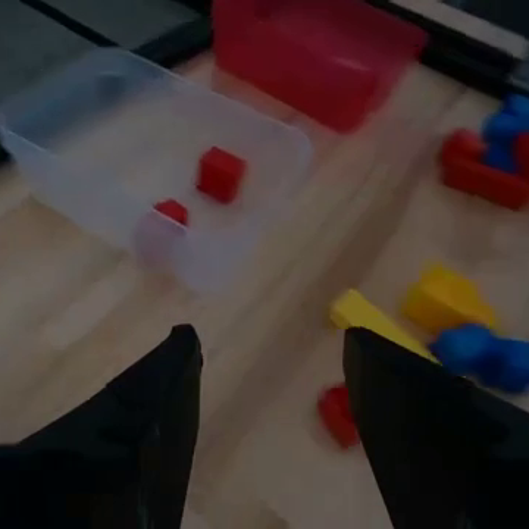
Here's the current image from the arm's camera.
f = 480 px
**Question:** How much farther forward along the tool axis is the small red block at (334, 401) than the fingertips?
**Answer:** 12.8cm

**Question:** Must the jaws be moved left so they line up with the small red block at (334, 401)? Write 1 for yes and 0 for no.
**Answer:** 0

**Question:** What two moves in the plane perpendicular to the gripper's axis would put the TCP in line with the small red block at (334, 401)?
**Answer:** 4.5cm right / 10.6cm down

